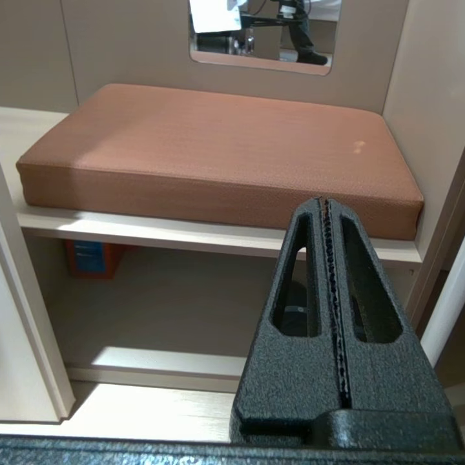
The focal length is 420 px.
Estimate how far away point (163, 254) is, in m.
1.147
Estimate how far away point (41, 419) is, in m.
0.813
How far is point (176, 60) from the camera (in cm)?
97.9
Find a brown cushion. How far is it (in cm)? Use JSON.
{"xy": [164, 152], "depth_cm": 72.5}
